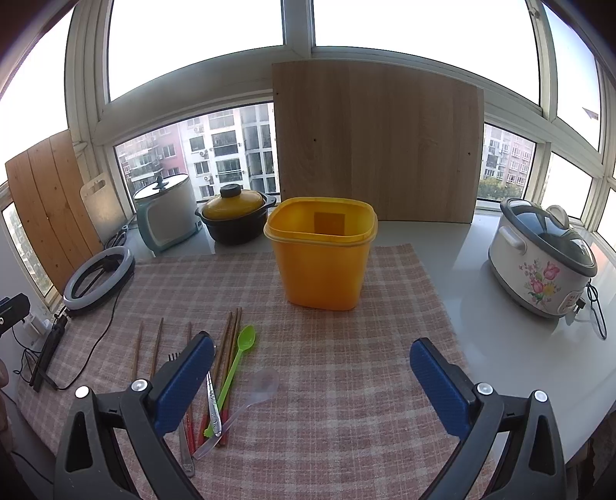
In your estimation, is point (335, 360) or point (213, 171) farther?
point (213, 171)

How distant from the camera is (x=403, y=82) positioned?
0.394 meters

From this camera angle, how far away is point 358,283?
1.082 ft

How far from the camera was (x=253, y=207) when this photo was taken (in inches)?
19.54

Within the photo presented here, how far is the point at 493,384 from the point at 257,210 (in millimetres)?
536

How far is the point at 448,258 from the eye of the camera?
1.498 ft

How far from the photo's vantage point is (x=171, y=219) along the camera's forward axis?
0.506m

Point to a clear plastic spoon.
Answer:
[254,392]

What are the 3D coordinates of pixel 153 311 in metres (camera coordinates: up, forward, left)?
(-0.083, 0.370, 0.297)

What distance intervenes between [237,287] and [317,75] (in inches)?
19.24

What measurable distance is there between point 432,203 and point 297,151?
37.6cm

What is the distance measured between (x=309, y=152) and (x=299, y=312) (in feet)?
1.195

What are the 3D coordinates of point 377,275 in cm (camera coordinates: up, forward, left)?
(-1.5, 42.3, -12.2)

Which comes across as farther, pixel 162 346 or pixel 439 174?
pixel 439 174

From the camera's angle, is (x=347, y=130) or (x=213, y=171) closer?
(x=347, y=130)

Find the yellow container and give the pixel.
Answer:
[321, 265]

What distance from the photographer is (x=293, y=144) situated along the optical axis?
49.3 centimetres

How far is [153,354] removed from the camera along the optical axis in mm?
299

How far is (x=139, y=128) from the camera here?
0.473 m
